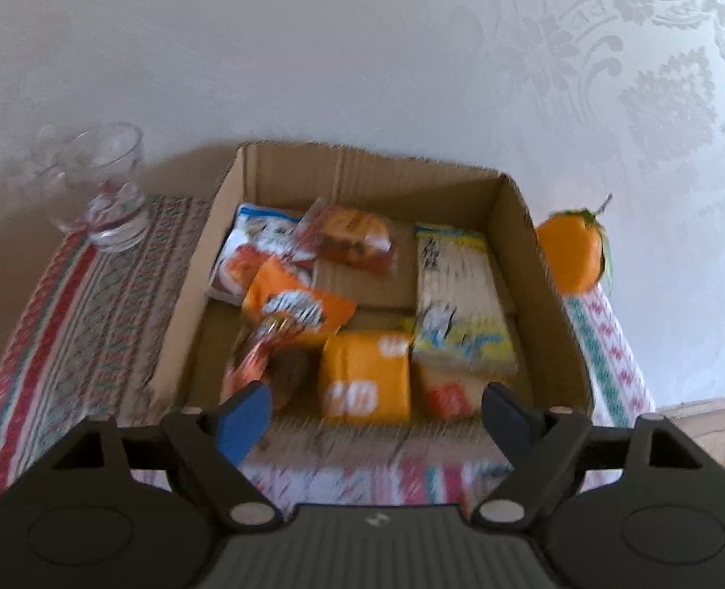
foreground pick, the long yellow-and-blue packet near (462, 293) vs the open cardboard box near (371, 163): long yellow-and-blue packet
deeper object, the spot at (96, 134) vs the spot at (540, 135): spot at (540, 135)
depth of the spot at (412, 453) (inches): 8.7
depth to the spot at (157, 8) (inches): 9.8
the spot at (226, 225) depth estimate (inches): 12.9
nearer the camera, the spot at (441, 41) or the spot at (506, 419): spot at (506, 419)
the open cardboard box near (371, 163) / the long yellow-and-blue packet near (462, 293) distance (inches): 5.7
true distance the spot at (157, 8) to the spot at (96, 134) (inches): 4.8
